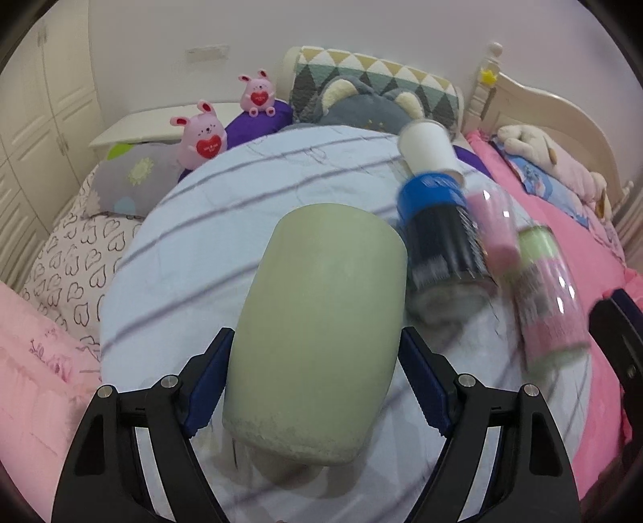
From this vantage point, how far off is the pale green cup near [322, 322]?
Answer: Measured from the camera, the pale green cup near [322, 322] is 0.079 meters away.
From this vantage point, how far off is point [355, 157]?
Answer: Measured from the camera, point [355, 157] is 0.279 meters away.
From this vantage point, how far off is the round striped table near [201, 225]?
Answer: Measured from the camera, the round striped table near [201, 225] is 0.188 meters away.
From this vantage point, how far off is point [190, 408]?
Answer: Measured from the camera, point [190, 408] is 0.059 meters away.
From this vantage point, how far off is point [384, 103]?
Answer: Measured from the camera, point [384, 103] is 0.661 meters away.
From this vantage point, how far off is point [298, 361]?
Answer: Measured from the camera, point [298, 361] is 0.073 meters away.
